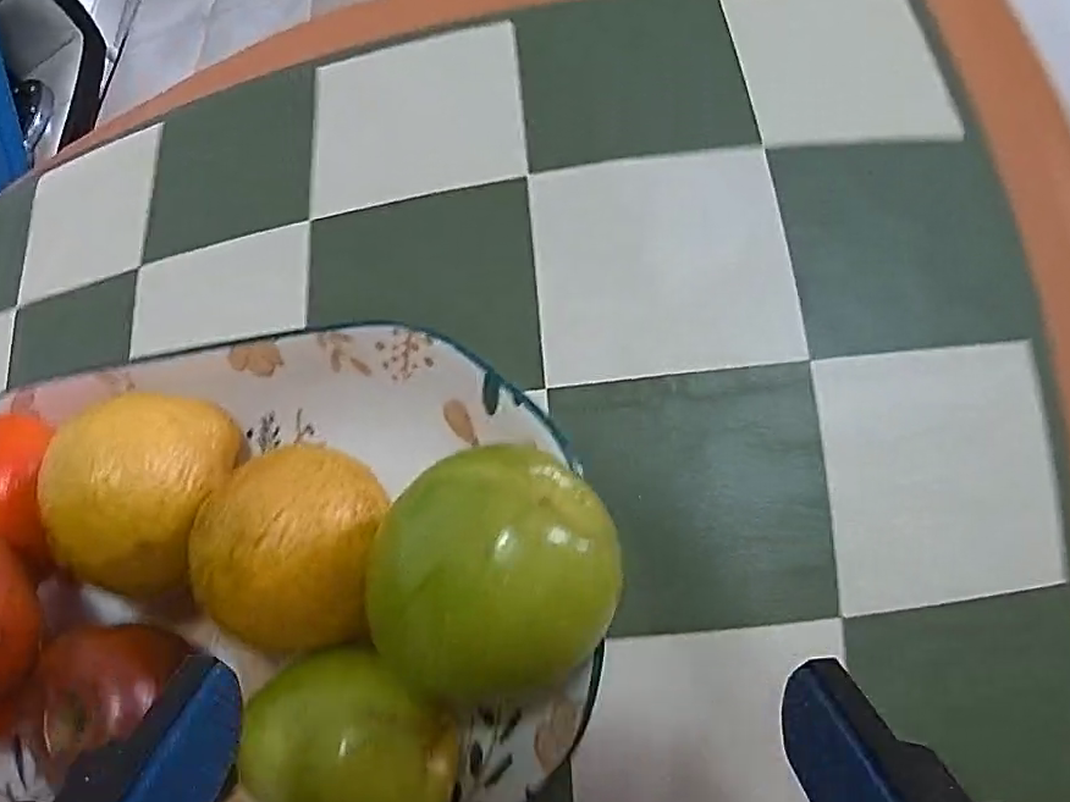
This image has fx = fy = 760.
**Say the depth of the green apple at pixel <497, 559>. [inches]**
5.9in

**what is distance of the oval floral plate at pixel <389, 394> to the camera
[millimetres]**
222mm

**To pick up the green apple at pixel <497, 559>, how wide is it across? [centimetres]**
6.0cm

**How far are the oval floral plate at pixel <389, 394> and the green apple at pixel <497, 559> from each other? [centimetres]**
8.9cm

